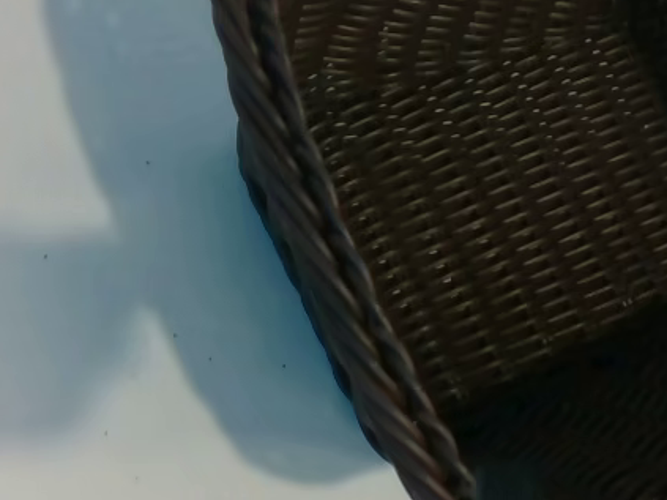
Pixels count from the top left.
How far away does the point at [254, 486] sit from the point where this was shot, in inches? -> 12.6 in.
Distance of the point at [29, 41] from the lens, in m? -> 0.334 m.
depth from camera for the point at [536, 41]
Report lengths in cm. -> 37.4 cm.
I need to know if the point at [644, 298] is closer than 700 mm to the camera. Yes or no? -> Yes.
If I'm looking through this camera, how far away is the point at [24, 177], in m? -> 0.322 m.
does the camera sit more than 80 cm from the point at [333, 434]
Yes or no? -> No.
